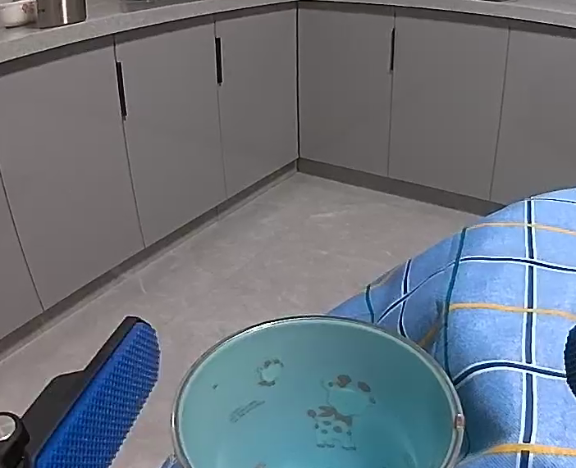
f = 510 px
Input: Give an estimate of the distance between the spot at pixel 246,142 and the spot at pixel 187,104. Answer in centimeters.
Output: 34.1 centimeters
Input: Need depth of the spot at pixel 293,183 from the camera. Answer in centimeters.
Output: 206.9 centimeters
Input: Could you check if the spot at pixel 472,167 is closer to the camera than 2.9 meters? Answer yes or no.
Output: yes
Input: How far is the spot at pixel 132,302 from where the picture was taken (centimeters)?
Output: 143.1 centimeters
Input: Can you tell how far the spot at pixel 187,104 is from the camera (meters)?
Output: 1.497 meters
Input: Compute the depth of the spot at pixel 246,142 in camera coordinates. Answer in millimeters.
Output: 1790 millimeters
